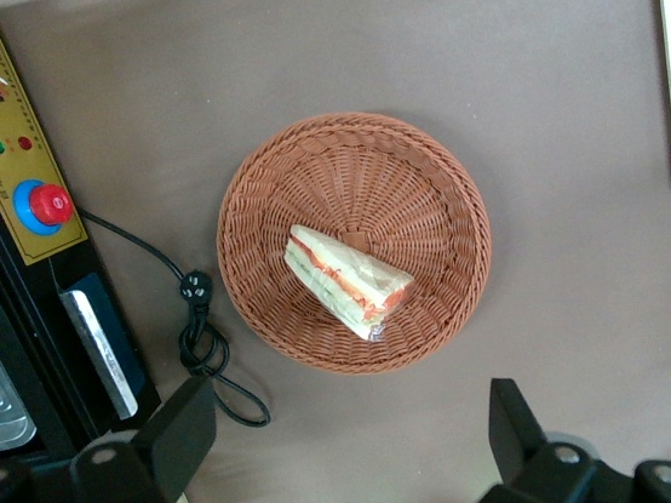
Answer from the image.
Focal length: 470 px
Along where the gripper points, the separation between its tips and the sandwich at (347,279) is 29.5 centimetres.
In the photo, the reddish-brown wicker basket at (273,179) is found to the left of the gripper.
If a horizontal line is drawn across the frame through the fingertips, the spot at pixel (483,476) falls below it.
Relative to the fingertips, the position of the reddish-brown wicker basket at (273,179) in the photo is higher.
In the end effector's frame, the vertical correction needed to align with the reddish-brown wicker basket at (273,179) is 5.2 centimetres up.
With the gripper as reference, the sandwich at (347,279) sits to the left.
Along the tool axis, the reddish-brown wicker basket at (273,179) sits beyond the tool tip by 36.2 centimetres.
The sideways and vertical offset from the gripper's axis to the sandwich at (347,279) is 2.9 centimetres left and 4.1 centimetres down.
